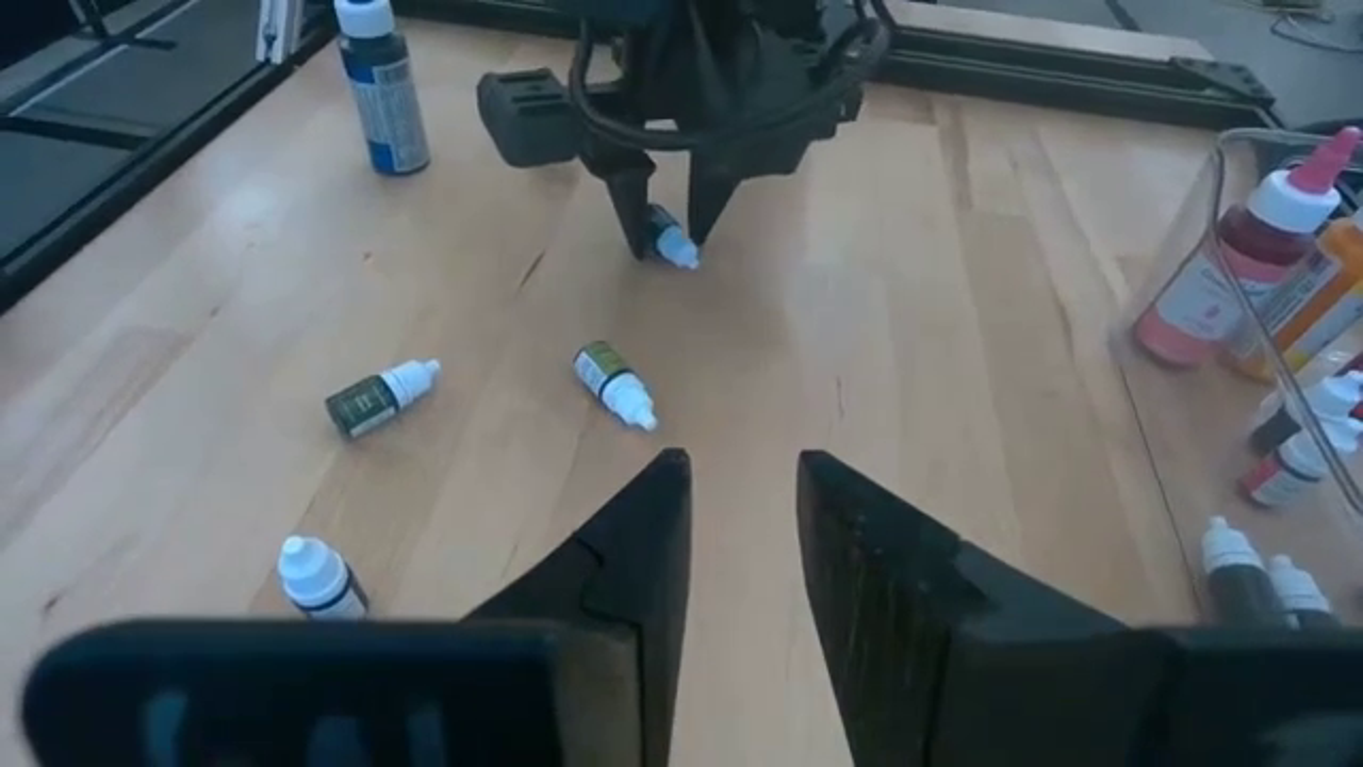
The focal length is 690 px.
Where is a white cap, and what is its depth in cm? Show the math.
Position in the image: (409, 380)
Endpoints: (392, 390), (440, 362)
Size in pixels = √((440 − 392)² + (390 − 362)²) = 56 px
Real size ≈ 2.4 cm
Distance from the camera = focal length × real size / size in pixels = 690 × 2.4 / 56 = 29.6 cm
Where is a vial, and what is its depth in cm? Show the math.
Position in the image: (371, 401)
Endpoints: (334, 421), (439, 369)
Size in pixels = √((439 − 334)² + (421 − 369)²) = 117 px
Real size ≈ 4.7 cm
Distance from the camera = focal length × real size / size in pixels = 690 × 4.7 / 117 = 27.7 cm
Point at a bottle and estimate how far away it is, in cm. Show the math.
Position in the image: (375, 60)
Endpoints: (352, 91), (411, 79)
Size in pixels = √((411 − 352)² + (91 − 79)²) = 60 px
Real size ≈ 3.2 cm
Distance from the camera = focal length × real size / size in pixels = 690 × 3.2 / 60 = 36.8 cm
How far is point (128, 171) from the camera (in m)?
0.389
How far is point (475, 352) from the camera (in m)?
0.321
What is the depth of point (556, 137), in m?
0.283
